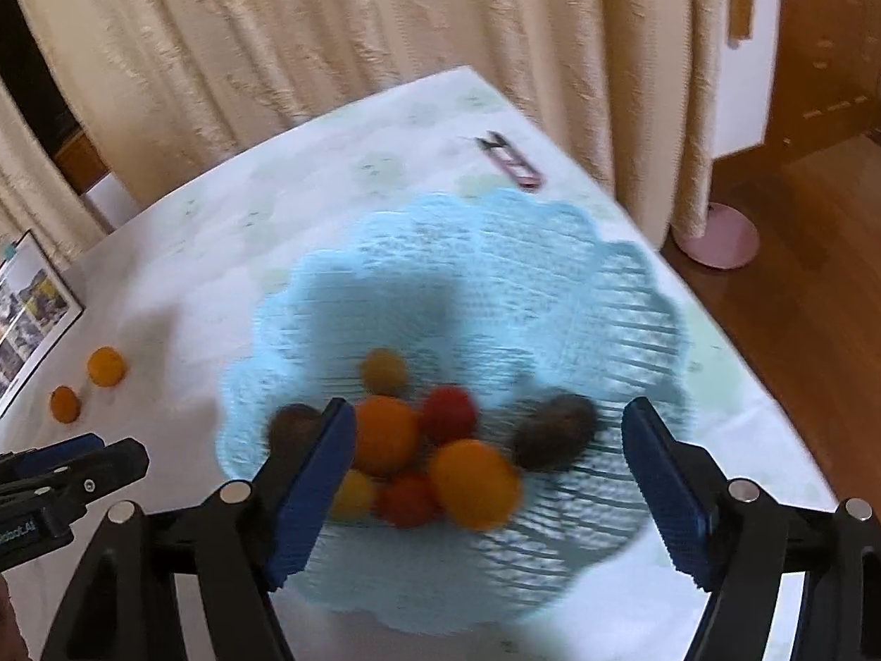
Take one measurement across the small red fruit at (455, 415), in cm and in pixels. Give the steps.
Real size ≈ 2.6 cm
Edges: (420, 415), (477, 415)
Apparent size = 477 − 420 = 57 px
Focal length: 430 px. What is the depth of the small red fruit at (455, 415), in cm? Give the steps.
Depth = focal length × real size / apparent size = 430 × 2.6 / 57 = 19.6 cm
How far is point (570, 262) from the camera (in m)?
0.216
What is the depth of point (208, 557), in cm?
5.1
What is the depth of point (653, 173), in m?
0.901
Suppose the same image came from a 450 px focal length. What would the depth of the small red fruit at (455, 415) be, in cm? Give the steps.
Depth = focal length × real size / apparent size = 450 × 2.6 / 57 = 20.5 cm
